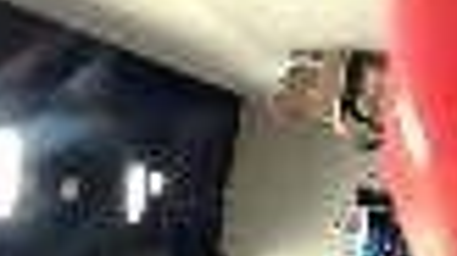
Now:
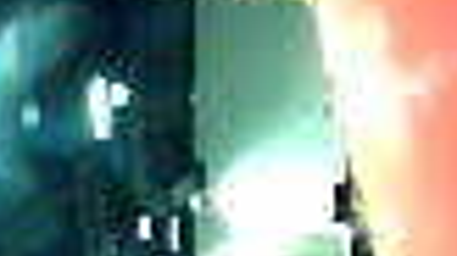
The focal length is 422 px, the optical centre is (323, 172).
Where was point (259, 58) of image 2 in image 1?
[293, 166]
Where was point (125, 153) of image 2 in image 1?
[153, 239]
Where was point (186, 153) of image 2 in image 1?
[211, 246]
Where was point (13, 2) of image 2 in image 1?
[73, 84]
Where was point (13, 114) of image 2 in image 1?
[52, 183]
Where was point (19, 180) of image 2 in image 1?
[43, 244]
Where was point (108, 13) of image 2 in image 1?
[153, 106]
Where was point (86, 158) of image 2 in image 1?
[114, 237]
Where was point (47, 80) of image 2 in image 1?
[87, 157]
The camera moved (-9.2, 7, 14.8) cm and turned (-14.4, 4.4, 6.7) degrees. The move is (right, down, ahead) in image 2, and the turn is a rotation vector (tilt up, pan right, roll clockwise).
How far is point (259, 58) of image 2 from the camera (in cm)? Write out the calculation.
Match in image 1: (293, 166)
Lens distortion: small
Corrected for the turn = (293, 166) rotated by (14.4, -4.4, -6.7) degrees = (252, 63)
Shift in x = 252 − 259 = -7 px, too small to triangulate
Estimated depth ≈ 534.8 cm
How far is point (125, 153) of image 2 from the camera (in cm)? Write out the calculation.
Match in image 1: (153, 239)
Lens distortion: too large to triangulate
Estimated depth ≈ 442.4 cm
